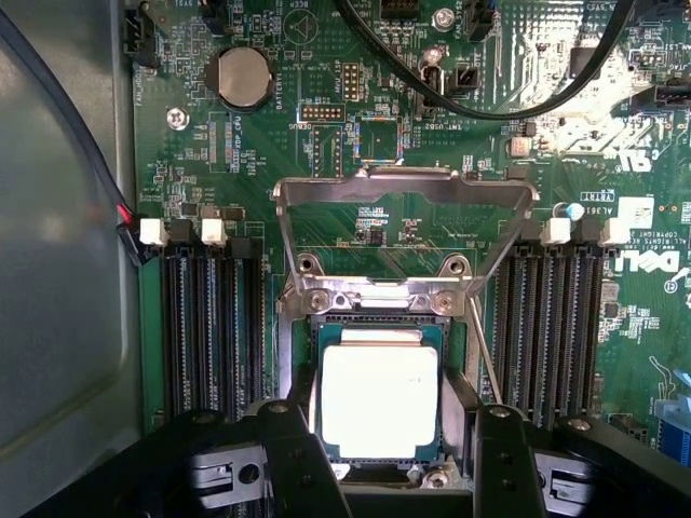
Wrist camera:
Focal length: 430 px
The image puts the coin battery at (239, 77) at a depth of 0.148 meters.
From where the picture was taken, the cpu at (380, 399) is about 0.142 meters away.
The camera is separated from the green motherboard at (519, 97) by 0.152 meters.
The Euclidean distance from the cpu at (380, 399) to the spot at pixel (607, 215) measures 0.108 meters.
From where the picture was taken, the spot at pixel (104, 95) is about 0.137 meters away.
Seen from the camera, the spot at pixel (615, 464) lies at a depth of 0.086 meters.
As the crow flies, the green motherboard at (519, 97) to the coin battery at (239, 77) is 0.100 meters.
